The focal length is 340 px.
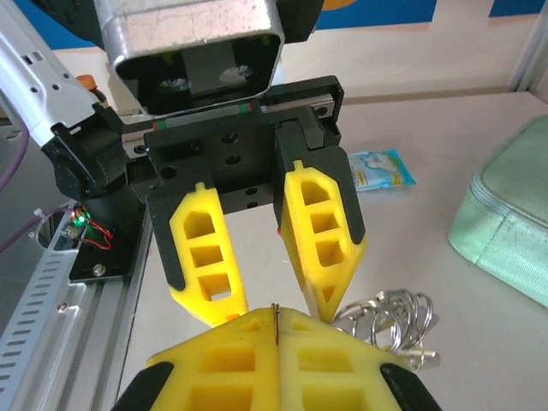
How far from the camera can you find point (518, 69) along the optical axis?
69.5 cm

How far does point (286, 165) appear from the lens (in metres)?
0.14

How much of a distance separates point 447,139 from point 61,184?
567mm

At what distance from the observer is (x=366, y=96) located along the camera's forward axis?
0.70 m

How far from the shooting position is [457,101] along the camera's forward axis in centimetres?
65.5

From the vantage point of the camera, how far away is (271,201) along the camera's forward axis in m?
0.18

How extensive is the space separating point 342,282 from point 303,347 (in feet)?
0.20

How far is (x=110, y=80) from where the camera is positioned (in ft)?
2.11

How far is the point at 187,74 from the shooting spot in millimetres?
97

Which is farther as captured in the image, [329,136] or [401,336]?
[329,136]

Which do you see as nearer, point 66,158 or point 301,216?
point 301,216

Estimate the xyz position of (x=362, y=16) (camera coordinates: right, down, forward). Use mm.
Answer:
(161, -338, 597)

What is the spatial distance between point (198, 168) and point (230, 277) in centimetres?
4.5

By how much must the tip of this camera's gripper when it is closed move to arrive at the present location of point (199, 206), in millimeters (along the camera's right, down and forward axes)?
(-28, -33, 32)

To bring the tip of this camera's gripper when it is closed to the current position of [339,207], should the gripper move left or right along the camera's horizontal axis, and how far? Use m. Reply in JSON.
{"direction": "right", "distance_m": 0.025}

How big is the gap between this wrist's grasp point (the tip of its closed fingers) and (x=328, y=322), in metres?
0.04

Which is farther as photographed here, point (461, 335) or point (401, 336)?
point (461, 335)

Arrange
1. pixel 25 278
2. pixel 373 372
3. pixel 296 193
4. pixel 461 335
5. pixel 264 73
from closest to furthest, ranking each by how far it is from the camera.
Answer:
pixel 373 372 → pixel 264 73 → pixel 296 193 → pixel 461 335 → pixel 25 278

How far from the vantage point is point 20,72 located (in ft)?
1.00

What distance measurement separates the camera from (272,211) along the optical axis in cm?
45.2

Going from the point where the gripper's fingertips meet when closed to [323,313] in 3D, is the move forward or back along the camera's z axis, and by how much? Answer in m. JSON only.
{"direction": "forward", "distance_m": 0.030}

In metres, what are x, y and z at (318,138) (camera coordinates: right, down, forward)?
(0.019, -0.028, 0.139)

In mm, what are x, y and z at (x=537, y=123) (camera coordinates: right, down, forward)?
(330, -102, 415)

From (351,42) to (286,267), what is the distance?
1.527 feet

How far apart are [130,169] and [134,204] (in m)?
0.28

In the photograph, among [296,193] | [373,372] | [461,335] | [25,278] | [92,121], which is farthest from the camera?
[25,278]

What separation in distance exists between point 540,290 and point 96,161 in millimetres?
460
